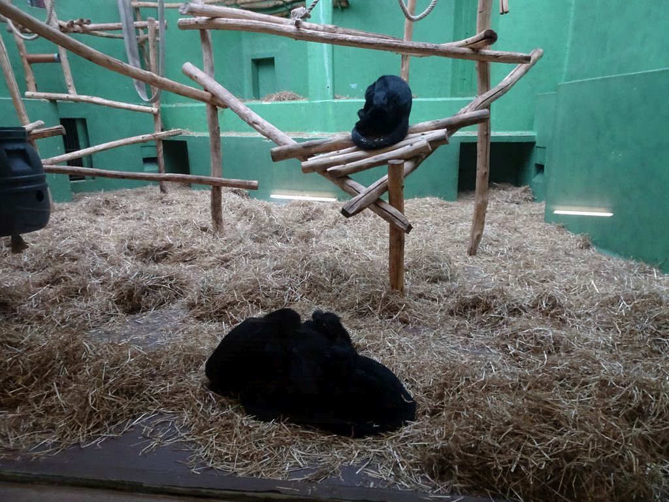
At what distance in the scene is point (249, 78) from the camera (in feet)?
35.7

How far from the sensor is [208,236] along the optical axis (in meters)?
4.80

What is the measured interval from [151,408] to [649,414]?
2190 millimetres

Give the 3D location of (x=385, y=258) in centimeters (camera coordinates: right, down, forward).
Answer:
(46, 7, 397)

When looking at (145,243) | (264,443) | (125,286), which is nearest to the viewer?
(264,443)

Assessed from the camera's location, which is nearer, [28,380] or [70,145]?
[28,380]

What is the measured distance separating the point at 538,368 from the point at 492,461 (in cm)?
88

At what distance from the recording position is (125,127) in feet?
26.4

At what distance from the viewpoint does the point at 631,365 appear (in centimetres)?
230

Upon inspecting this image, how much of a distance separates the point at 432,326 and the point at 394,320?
25 centimetres

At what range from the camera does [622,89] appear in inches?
162

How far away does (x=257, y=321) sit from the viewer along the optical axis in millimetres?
2045

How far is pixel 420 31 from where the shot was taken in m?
9.17

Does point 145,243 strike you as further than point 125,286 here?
Yes

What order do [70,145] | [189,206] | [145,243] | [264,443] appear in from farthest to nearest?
[70,145] → [189,206] → [145,243] → [264,443]

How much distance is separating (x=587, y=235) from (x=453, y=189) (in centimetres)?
259

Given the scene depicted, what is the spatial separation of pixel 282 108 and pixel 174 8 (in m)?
3.39

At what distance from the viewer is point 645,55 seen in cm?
397

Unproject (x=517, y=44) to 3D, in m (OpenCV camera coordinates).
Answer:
(2.82, -3.18, 6.81)

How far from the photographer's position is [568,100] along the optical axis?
4.91m

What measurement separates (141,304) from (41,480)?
1.68 metres

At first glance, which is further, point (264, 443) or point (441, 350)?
point (441, 350)

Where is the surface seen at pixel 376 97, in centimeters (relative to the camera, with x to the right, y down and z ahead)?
(29, -106, 306)
